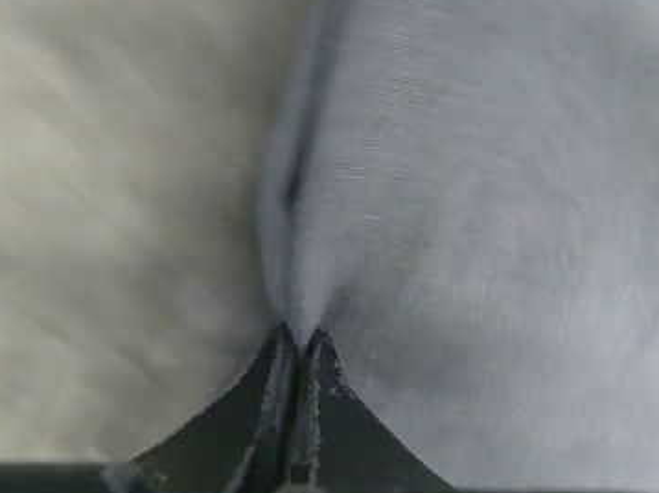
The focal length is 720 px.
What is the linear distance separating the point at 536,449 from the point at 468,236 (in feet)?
0.260

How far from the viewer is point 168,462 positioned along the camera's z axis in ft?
0.263

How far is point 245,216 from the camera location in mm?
136

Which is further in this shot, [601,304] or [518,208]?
[601,304]

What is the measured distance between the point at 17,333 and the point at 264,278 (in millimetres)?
47

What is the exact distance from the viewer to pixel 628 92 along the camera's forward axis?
15.8 cm

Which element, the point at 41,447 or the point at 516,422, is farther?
the point at 516,422

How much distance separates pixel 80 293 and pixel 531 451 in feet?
0.439

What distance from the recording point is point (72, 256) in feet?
0.417

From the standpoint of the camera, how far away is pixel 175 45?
0.387ft

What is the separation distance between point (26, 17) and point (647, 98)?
0.418 feet

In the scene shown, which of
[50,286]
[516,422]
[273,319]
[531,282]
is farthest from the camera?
[516,422]

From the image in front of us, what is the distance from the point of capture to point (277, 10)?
0.122 m

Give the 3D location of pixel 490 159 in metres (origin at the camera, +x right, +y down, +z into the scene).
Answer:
(0.034, -0.018, 0.151)

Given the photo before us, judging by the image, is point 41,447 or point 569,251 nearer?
point 41,447

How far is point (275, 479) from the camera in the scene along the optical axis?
0.258 ft

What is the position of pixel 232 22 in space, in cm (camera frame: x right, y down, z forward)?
(-1.6, -3.7, 12.0)

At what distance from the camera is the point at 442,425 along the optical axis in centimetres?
18.3

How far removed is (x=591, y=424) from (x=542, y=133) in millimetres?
97

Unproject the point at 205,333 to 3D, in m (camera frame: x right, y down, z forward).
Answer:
(-0.025, 0.018, 0.145)

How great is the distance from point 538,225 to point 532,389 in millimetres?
50

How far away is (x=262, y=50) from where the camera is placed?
0.406 ft

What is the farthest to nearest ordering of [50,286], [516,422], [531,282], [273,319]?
[516,422], [531,282], [273,319], [50,286]
